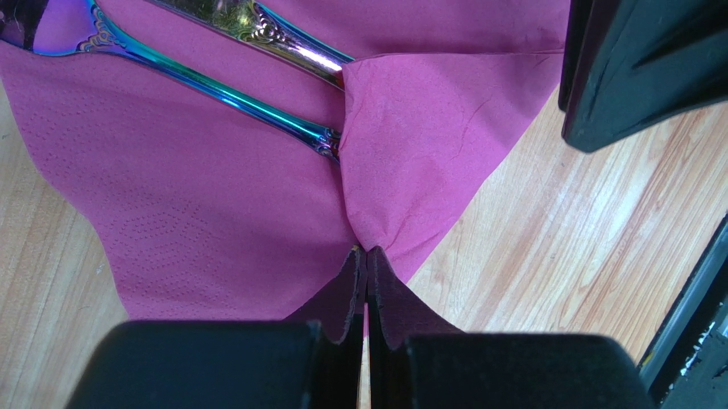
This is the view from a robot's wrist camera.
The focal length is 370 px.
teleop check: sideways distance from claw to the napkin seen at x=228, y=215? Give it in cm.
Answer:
Left: 5.0 centimeters.
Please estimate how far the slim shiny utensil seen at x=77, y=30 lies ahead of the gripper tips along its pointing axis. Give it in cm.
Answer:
3.0 centimeters.
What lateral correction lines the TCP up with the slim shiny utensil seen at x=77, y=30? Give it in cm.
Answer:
Left: 8.8 centimeters.
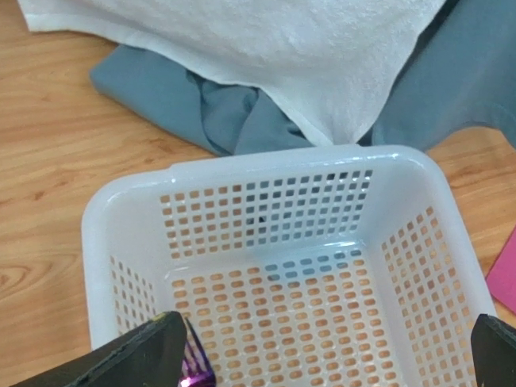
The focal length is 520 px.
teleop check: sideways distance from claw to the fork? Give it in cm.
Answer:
Left: 10.5 centimeters.
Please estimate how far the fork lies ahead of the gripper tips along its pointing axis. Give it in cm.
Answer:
10.7 centimeters.
